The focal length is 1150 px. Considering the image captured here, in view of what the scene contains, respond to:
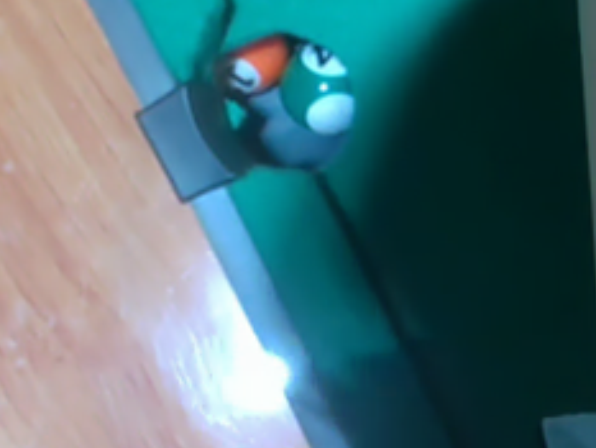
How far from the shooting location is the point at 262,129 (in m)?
0.307

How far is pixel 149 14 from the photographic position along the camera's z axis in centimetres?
26.9

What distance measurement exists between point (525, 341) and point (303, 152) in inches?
2.99

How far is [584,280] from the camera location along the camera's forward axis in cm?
27.4

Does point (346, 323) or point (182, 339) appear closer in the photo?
point (346, 323)

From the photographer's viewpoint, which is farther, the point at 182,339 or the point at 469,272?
the point at 182,339

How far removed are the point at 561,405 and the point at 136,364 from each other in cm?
12.6

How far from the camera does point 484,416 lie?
0.274 meters

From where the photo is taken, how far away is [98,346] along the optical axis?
34.0cm

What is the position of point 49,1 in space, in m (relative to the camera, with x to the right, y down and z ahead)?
(-0.070, -0.064, 0.343)

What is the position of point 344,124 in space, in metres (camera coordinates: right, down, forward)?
(0.012, -0.025, 0.293)

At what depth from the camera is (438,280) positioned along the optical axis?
0.276 metres

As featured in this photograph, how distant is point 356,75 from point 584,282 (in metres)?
0.075

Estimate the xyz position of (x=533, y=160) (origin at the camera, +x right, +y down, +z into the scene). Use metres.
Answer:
(0.057, -0.015, 0.276)

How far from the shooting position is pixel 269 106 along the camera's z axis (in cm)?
31.5

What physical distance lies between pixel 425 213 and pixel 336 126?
3.6 centimetres

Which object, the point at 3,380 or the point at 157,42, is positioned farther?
the point at 3,380

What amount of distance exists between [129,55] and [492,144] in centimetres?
8.7

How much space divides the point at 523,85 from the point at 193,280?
0.115 metres

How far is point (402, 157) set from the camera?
0.279 m

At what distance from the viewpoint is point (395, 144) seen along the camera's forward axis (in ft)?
0.915
